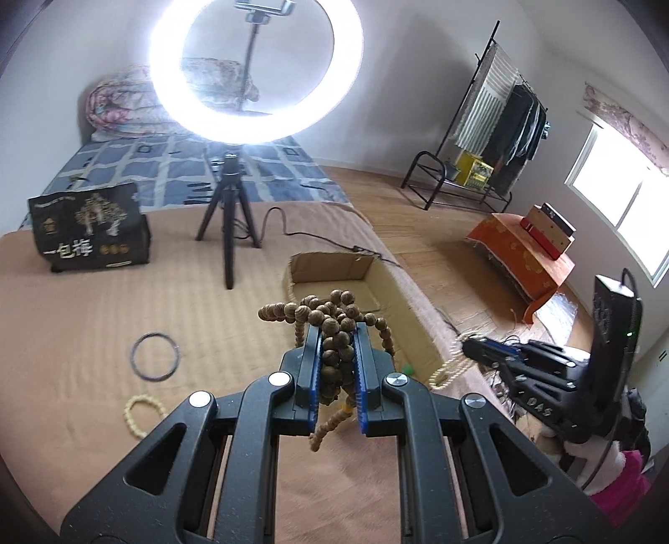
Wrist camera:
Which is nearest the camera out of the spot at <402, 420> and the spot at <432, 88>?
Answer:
The spot at <402, 420>
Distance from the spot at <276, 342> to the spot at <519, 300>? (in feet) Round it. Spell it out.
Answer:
Five feet
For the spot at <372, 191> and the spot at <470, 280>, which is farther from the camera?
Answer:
The spot at <372, 191>
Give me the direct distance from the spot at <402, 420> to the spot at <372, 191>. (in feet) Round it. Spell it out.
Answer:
Six feet
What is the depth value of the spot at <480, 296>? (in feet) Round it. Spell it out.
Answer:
Four feet
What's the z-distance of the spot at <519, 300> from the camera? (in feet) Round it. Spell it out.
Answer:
Four feet
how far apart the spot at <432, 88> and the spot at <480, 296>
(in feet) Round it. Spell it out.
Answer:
Five feet
